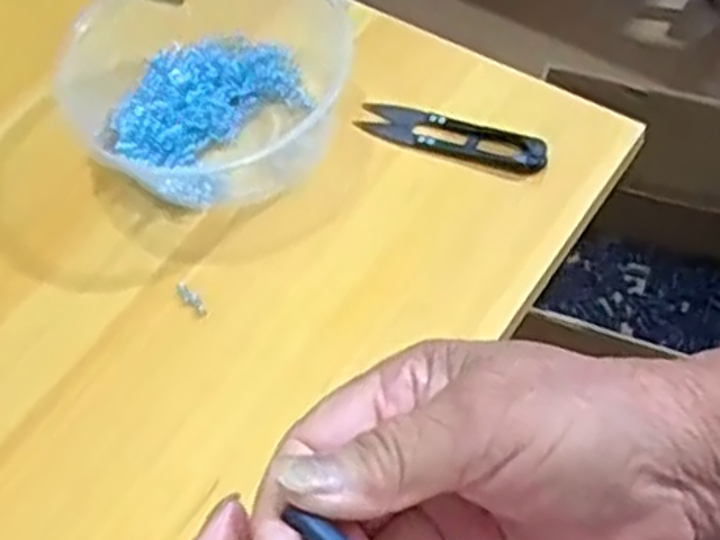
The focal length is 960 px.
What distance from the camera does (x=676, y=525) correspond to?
25.5 cm

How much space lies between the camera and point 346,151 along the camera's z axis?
514 mm

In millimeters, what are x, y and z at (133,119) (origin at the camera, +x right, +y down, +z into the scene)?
(-114, -76, 514)

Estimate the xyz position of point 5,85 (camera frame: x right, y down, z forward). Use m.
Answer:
(-0.194, -0.101, 0.562)

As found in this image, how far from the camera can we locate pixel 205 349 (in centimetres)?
46.6

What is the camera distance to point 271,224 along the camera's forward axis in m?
0.498

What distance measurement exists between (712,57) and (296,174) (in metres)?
0.839

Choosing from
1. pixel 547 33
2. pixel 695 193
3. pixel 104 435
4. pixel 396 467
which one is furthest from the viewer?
pixel 547 33

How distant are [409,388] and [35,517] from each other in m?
0.232

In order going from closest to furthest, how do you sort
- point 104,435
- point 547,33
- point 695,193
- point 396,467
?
point 396,467 < point 104,435 < point 695,193 < point 547,33

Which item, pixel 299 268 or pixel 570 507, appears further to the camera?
pixel 299 268

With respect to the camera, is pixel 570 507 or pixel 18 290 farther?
pixel 18 290

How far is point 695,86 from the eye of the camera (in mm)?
1179

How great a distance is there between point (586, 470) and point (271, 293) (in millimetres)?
261

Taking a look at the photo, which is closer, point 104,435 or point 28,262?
point 104,435

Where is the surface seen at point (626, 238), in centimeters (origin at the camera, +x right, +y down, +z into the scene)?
(28.4, -3.3, 100.7)

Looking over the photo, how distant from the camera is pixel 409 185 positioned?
0.499 metres

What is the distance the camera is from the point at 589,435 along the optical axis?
0.245 m

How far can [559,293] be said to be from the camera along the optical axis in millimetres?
1018

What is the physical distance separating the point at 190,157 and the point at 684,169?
1.804ft

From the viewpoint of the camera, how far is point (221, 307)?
0.477 m

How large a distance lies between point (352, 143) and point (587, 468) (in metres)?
0.300

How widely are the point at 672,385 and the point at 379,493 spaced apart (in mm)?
85
